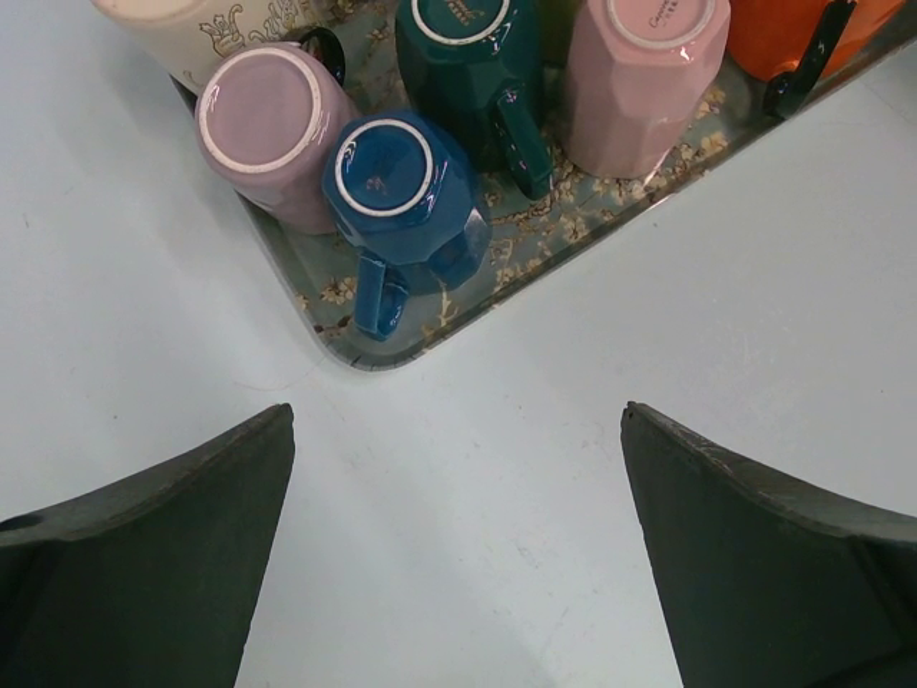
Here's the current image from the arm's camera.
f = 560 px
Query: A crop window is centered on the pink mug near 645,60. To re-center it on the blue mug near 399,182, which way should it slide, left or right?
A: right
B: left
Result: B
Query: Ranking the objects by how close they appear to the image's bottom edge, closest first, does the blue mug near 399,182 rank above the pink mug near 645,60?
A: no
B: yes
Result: B
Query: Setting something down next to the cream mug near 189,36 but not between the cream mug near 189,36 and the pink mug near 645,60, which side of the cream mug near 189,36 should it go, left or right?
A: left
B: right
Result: A
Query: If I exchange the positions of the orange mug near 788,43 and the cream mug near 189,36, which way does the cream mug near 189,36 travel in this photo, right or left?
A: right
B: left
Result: A
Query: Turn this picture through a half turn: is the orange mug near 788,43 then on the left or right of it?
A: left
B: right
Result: A
